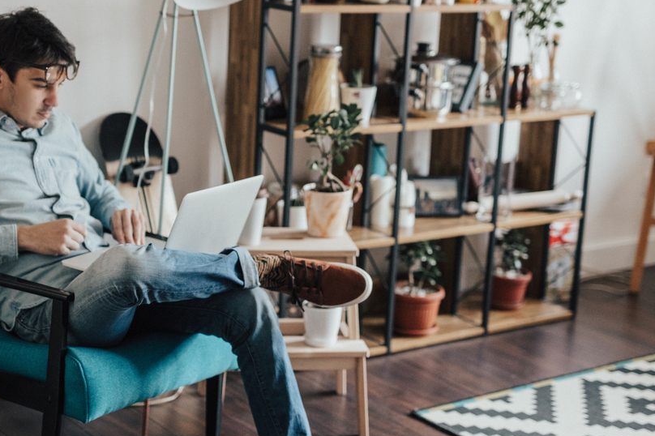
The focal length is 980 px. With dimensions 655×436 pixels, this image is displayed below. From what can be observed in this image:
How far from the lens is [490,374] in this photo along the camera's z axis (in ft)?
11.2

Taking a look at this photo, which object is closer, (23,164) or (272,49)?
(23,164)

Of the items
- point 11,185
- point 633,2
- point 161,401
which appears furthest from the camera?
point 633,2

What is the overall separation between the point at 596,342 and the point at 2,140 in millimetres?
2389

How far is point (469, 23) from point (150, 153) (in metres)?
1.34

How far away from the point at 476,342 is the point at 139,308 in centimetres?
168

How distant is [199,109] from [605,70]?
82.1 inches

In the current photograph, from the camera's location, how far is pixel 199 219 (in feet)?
7.46

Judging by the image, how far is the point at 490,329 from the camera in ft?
12.6

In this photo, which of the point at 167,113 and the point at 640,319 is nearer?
the point at 167,113

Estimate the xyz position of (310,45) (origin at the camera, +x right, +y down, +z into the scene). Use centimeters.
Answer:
(-6, -61, 351)

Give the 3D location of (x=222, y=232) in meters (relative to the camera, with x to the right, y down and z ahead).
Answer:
(-0.26, 0.04, 2.41)

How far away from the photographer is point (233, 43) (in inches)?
132

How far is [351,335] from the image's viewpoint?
3.06m

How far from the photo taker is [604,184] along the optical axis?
468 cm

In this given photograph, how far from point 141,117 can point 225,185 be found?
1.02m

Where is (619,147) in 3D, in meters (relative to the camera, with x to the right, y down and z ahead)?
(1.39, -0.34, 4.69)

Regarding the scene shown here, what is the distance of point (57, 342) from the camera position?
2176 millimetres

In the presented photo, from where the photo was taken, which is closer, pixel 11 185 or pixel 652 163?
pixel 11 185

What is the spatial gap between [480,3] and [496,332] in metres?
1.27

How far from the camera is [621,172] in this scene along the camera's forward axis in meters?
4.73

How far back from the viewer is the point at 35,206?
8.13 feet

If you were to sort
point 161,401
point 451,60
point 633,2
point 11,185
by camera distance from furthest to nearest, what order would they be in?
1. point 633,2
2. point 451,60
3. point 161,401
4. point 11,185
